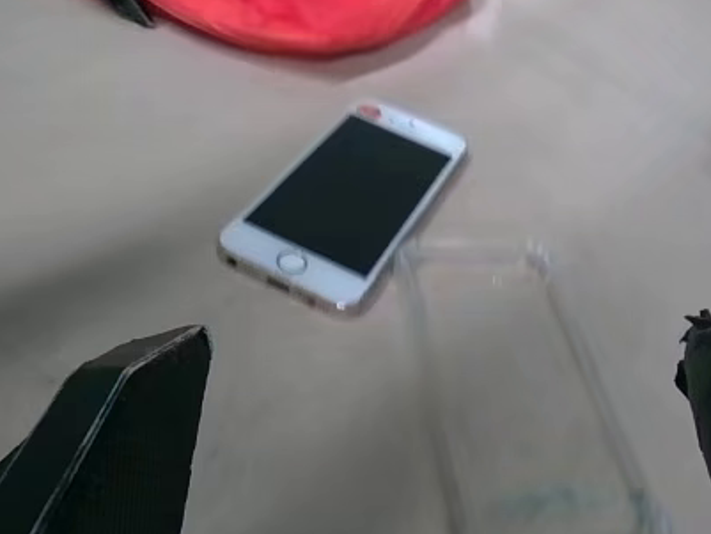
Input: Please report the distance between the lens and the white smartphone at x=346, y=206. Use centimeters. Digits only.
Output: 26.5
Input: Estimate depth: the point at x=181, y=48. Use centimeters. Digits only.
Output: 33.2
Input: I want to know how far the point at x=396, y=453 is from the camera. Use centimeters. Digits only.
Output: 20.0
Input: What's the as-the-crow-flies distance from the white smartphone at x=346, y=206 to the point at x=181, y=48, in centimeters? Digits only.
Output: 13.0
